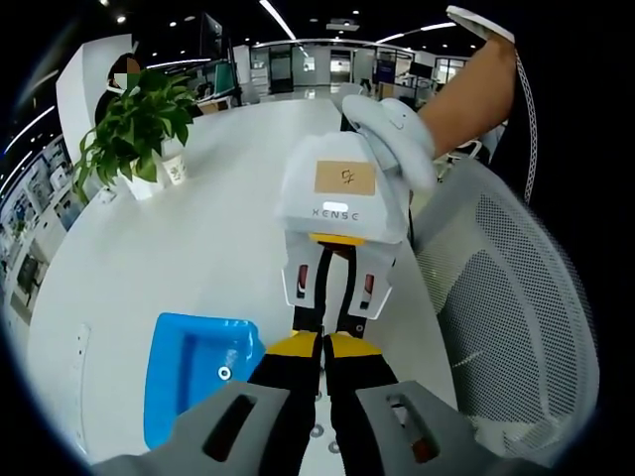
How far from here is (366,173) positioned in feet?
0.277

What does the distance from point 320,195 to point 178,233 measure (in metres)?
0.365

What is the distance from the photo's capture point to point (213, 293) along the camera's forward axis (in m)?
0.251

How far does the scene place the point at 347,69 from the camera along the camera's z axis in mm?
4136

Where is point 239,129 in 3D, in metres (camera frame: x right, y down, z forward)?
(-0.358, -0.477, 0.776)

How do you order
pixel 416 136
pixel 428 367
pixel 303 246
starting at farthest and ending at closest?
pixel 428 367, pixel 303 246, pixel 416 136

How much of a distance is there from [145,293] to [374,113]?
0.374 metres

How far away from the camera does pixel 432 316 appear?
0.742ft

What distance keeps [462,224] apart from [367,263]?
206 mm

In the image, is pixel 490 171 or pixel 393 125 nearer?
pixel 393 125

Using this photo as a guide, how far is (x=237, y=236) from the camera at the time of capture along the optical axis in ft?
1.066

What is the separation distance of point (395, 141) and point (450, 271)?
0.844 ft

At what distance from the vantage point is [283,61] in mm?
3964

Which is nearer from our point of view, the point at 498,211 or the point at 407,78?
the point at 498,211

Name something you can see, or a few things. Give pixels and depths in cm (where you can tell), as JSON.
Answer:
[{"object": "mesh chair", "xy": [517, 297]}, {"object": "container", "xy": [189, 366], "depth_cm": 17.5}]

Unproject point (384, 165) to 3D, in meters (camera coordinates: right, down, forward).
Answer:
(0.029, -0.034, 0.090)

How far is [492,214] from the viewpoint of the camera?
0.681 feet

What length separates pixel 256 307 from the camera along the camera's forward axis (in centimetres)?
24.0
